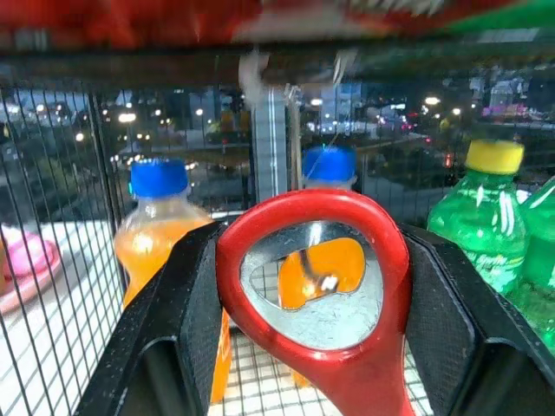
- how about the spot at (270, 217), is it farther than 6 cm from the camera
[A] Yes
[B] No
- [A]
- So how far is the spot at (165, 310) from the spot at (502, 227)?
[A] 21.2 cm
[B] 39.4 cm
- [A]
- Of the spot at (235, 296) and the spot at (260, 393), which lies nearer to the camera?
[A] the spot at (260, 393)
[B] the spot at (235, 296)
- [B]
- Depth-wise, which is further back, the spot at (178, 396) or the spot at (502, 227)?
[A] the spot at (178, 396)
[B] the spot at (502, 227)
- [B]
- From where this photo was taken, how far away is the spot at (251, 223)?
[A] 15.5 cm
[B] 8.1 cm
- [B]
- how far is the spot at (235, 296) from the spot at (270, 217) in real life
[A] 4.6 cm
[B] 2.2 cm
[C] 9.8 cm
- [B]
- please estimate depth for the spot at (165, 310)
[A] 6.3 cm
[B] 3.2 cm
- [A]
